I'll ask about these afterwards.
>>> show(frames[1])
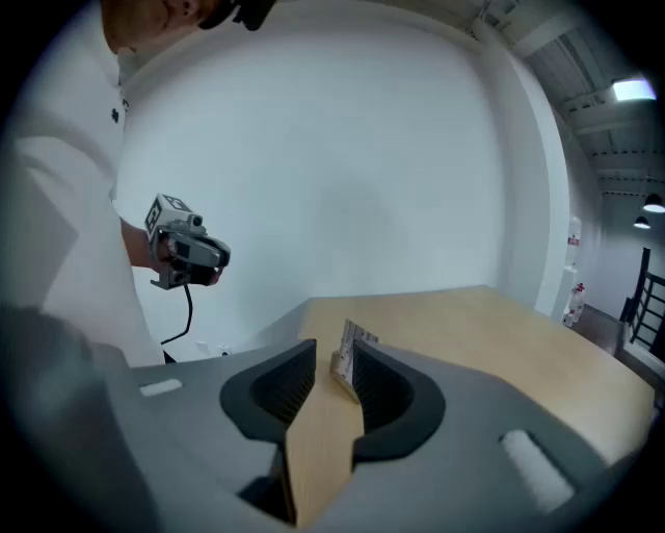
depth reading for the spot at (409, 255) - 64.5 cm
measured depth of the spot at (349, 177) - 57.1 cm
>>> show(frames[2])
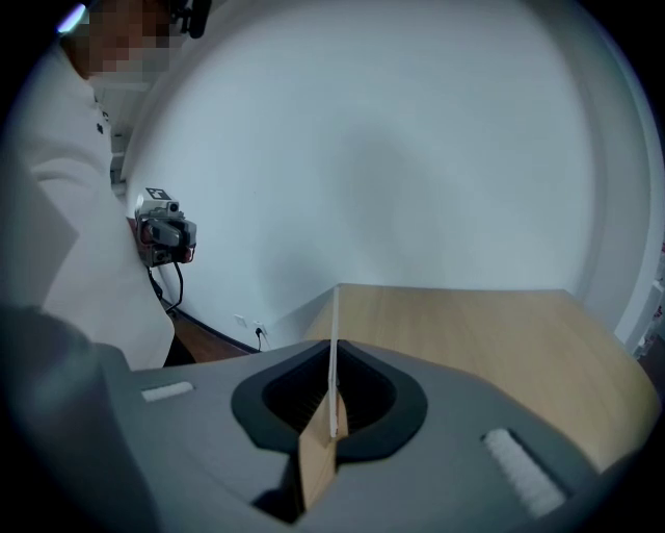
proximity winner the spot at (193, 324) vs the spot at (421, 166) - the spot at (421, 166)
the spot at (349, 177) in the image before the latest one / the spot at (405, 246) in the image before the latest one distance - 36.7 cm
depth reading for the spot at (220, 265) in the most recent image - 79.5 cm
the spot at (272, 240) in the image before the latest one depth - 62.7 cm
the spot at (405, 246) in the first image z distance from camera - 63.7 cm
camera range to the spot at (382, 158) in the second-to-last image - 55.0 cm
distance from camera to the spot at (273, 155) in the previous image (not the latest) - 54.4 cm
